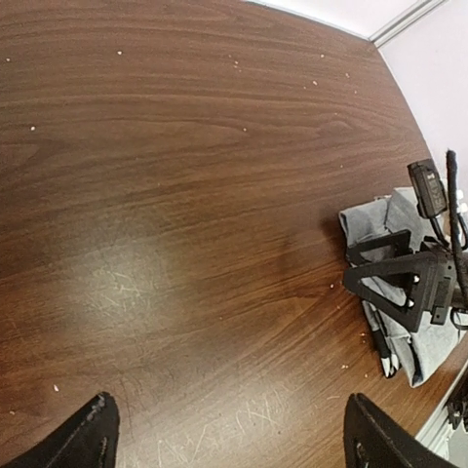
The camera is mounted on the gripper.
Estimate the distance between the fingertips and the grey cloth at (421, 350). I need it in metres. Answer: 0.311 metres
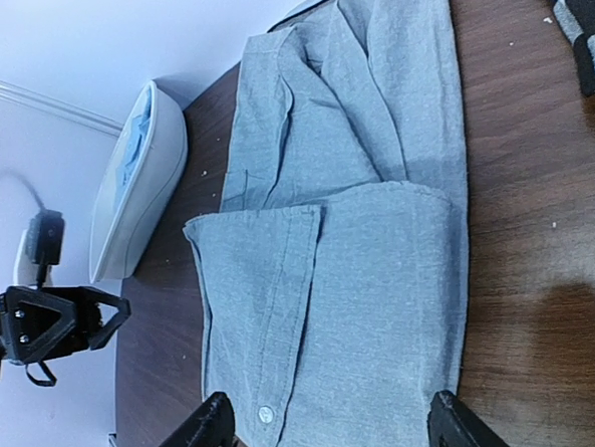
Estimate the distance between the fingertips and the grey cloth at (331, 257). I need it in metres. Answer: 0.121 metres
